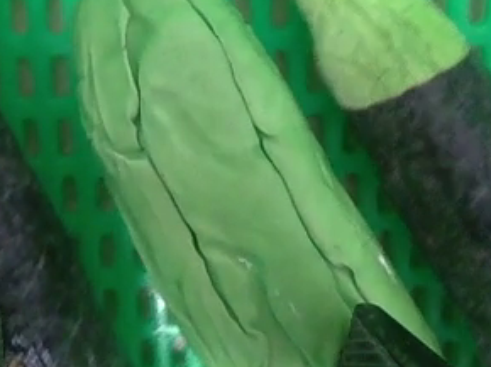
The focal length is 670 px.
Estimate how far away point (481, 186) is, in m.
0.098
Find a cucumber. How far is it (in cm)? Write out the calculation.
Pixel: (205, 220)
Endpoints: (157, 292), (339, 184)
Apparent size = sqrt((339 - 157)^2 + (292 - 184)^2) = 212 px
Physical size: about 3.5 cm
Distance = focal length * physical size / apparent size = 670 * 3.5 / 212 = 11.1 cm
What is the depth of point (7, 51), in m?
0.122
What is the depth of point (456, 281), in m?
0.107
